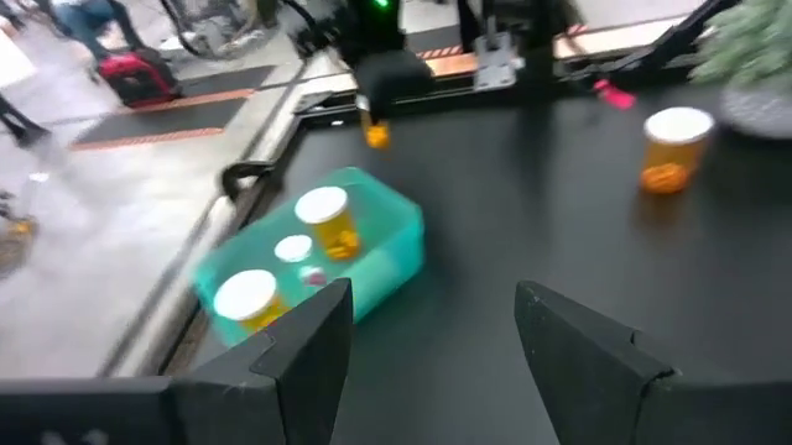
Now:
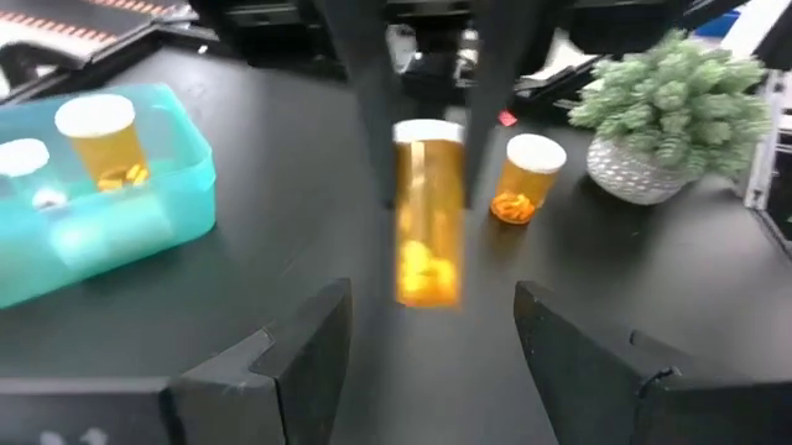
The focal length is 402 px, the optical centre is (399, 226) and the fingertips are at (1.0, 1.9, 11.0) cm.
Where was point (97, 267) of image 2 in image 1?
[360, 313]
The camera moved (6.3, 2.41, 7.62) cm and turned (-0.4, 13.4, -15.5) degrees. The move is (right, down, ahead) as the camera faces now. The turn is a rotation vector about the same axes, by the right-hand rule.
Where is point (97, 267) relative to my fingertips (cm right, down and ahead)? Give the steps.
In image 1: (360, 313)
Lens distortion: small
With the camera's turn undone = (360, 313) rotated by (0.4, -13.4, 15.5) degrees = (239, 288)
Shift in x = 239 - 97 = 142 px
Pixels from centre = 239 - 399 = -160 px
Depth = (focal length * move right - pixels from centre * move ahead) / shift = (402 * 6.3 - (-160) * 7.62) / 142 = (2532.6 - (-1219.2)) / 142 = 3751.8 / 142 = 26.4 cm
Right of the camera ~ -20.1 cm
Down from the camera ~ 2.8 cm
Offset = (right, down, depth) - fingertips = (-20.1, 2.8, 26.4) - (1.0, 1.9, 11.0) = (-21.1, 0.9, 15.4) cm
Would the fingertips close on that exact spot? no
